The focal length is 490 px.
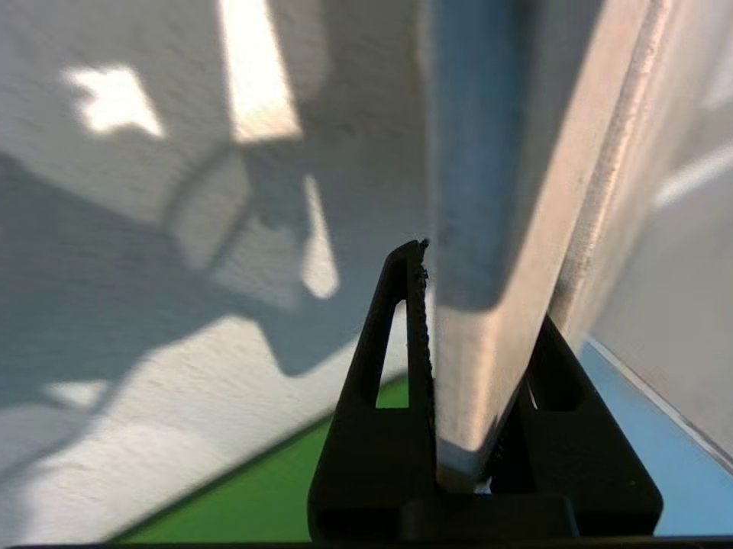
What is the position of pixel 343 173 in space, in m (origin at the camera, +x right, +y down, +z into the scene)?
(-0.010, -0.044, 0.215)

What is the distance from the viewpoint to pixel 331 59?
178 mm

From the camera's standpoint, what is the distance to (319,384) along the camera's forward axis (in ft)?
1.048

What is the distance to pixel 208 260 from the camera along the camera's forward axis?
0.212m

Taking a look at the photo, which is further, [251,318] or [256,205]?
[251,318]

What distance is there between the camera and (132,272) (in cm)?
19.7

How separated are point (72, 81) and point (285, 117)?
6.7 cm

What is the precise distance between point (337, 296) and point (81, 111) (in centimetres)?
14.8

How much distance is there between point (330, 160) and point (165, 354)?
11.9 centimetres

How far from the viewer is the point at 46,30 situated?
139 mm

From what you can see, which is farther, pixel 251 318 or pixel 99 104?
pixel 251 318

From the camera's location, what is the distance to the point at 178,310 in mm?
221

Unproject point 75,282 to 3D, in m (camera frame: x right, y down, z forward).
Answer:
(-0.107, 0.003, 0.188)

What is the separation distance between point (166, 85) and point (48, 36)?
31 millimetres

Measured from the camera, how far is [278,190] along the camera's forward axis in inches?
8.12

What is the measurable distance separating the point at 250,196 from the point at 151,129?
4.6 cm

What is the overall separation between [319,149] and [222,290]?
7.9 centimetres

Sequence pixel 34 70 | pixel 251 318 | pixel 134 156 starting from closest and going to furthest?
pixel 34 70 → pixel 134 156 → pixel 251 318

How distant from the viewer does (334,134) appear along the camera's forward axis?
20.0cm

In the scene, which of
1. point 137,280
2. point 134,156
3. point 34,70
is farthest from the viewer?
point 137,280

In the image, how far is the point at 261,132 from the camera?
0.609ft

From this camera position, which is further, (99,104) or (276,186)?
(276,186)

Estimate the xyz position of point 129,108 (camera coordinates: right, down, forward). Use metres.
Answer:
(-0.075, -0.053, 0.160)
